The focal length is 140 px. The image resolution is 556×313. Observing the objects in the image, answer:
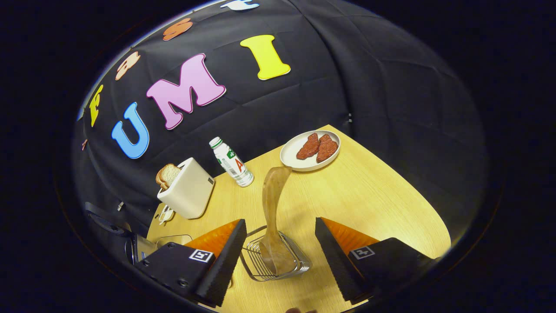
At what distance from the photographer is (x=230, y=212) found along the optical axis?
14.67 inches

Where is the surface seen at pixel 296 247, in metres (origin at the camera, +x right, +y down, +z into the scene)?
(0.034, 0.186, 0.211)

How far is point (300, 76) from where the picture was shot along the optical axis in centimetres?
54.5

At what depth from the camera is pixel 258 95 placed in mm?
556

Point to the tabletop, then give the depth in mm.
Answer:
(369,195), 231 mm

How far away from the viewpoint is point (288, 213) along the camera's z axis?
294mm

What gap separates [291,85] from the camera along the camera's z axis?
0.562 metres

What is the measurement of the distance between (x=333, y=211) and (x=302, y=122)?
538 mm

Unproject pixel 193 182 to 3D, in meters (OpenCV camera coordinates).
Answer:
(-0.309, 0.092, 0.428)

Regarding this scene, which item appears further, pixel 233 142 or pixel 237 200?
pixel 233 142

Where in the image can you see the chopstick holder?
[299, 266]

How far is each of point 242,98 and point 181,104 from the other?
0.298 metres

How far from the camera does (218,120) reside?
569 mm

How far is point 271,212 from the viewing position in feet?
0.486

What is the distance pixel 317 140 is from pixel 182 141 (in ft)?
2.037

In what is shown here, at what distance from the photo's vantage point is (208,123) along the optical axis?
564 mm

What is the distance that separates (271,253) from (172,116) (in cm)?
71.6

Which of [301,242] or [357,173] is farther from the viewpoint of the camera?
[357,173]

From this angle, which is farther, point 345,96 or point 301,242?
point 345,96
